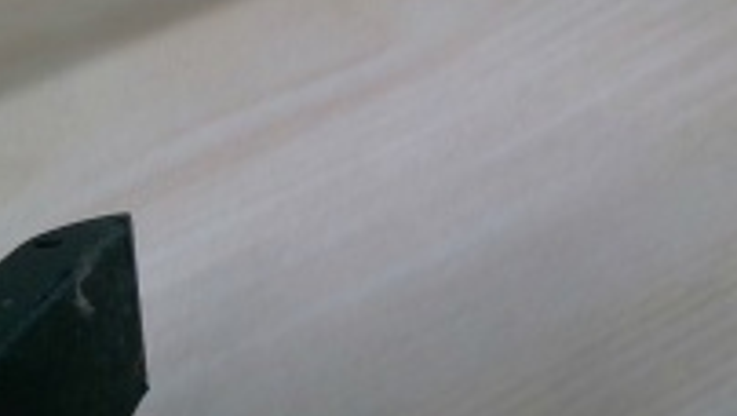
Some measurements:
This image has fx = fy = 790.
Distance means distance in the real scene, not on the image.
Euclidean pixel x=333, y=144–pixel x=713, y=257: 71 mm
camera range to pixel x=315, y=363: 128 mm
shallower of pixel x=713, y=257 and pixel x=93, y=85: pixel x=713, y=257
